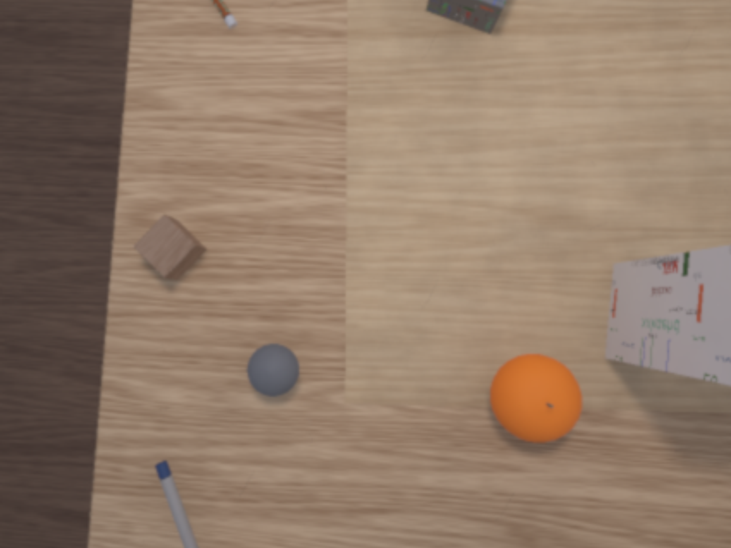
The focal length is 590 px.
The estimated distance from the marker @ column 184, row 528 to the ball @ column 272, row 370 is 16.6 cm.
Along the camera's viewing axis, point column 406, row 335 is 52.8 cm out.
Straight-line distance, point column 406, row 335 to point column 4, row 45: 128.4 cm.
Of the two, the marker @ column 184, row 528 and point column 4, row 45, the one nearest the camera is the marker @ column 184, row 528.
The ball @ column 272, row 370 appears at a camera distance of 48.3 cm.
